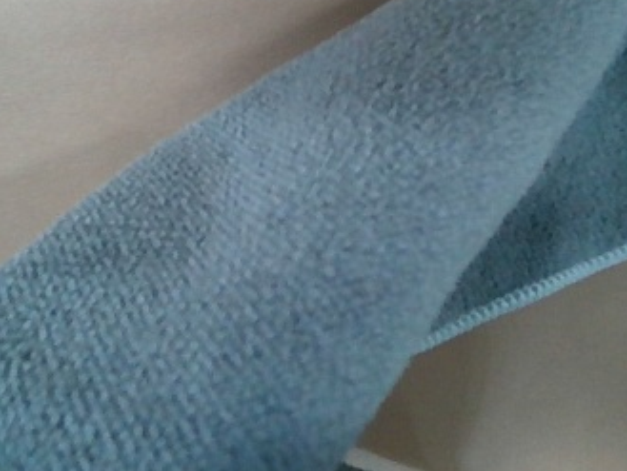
please estimate depth for the cloth at (324, 288)
Use cm. Format: JSON
Answer: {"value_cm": 11.5}
Depth estimate for the point at (513, 246), please. Use cm. Format: JSON
Answer: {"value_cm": 18.3}
What's the extra depth of the point at (145, 124) beyond the point at (225, 290) in cm? Format: JSON
Answer: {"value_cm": 8.2}
distance from camera to the point at (446, 388) in cm? Format: JSON
Answer: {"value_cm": 22.7}
Find the depth of the point at (204, 90). Use cm. Format: JSON
Answer: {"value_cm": 18.9}
8 cm — is the point at (61, 63) closer than that to the camera? Format: JSON
Answer: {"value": false}
What's the z-distance of the point at (277, 88) from the camera in cm? Format: JSON
Answer: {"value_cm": 14.1}
